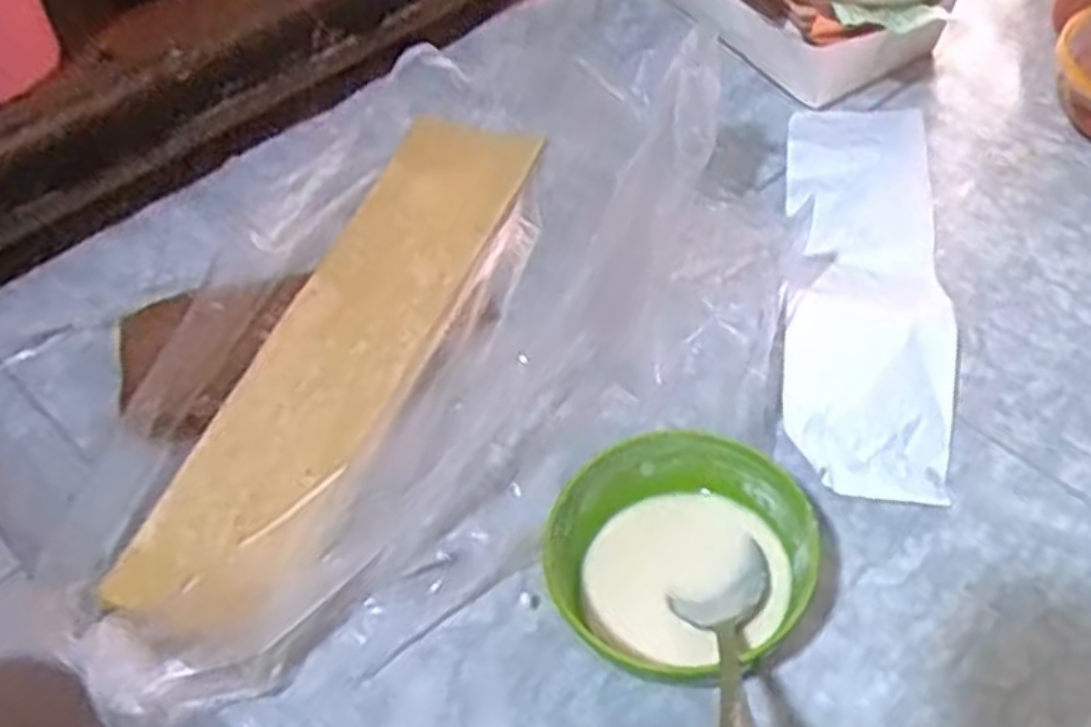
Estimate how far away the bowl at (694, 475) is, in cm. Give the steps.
Edges: (541, 556), (821, 556)
Physical size ≈ 10.1 cm
Size in the image = 821 - 541 = 280 px
Focal length ≈ 1050 px
Distance from the camera = focal length · physical size / size in the image = 1050 · 10.1 / 280 = 37.9 cm
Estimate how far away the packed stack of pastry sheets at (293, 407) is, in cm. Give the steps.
Edges: (495, 131), (160, 628)
Physical size ≈ 26.4 cm
Size in the image = √((495 - 160)² + (628 - 131)²) = 599 px
Distance from the camera = focal length · physical size / size in the image = 1050 · 26.4 / 599 = 46.3 cm
